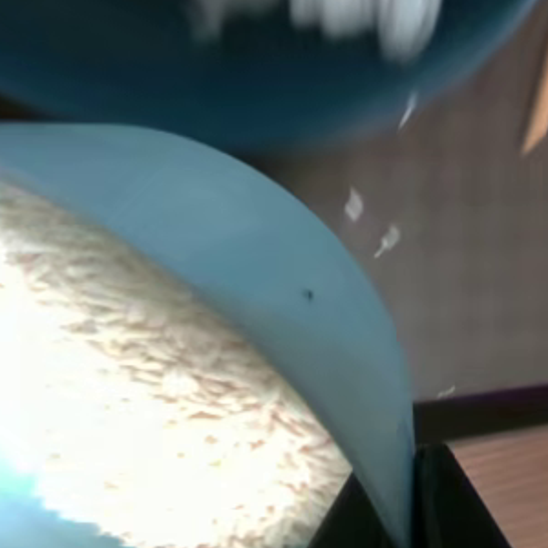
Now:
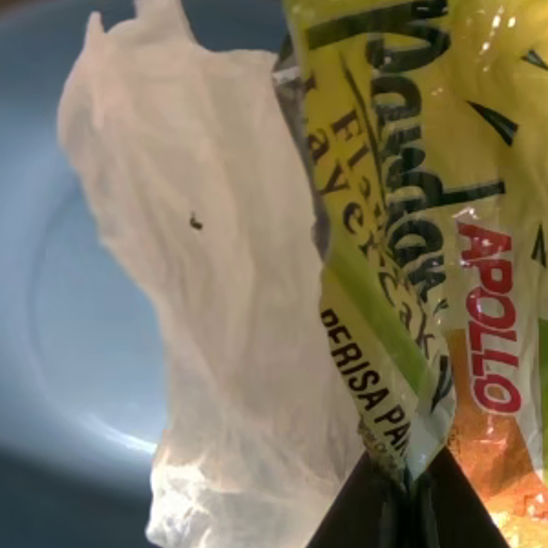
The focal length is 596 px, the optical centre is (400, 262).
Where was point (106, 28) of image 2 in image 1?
out of view
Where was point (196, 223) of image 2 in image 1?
out of view
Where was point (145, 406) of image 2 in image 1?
out of view
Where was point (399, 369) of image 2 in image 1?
moved
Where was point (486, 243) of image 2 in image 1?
out of view
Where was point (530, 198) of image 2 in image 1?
moved
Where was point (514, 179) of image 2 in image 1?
out of view
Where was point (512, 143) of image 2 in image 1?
out of view
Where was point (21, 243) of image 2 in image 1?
out of view
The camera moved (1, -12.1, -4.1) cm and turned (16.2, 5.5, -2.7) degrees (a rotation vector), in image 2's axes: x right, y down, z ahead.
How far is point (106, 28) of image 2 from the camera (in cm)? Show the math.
Same point in image 1: out of view, so can't triangulate
Depth ≈ 17.7 cm
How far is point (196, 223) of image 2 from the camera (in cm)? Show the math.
Same point in image 1: out of view, so can't triangulate
Depth ≈ 16.1 cm
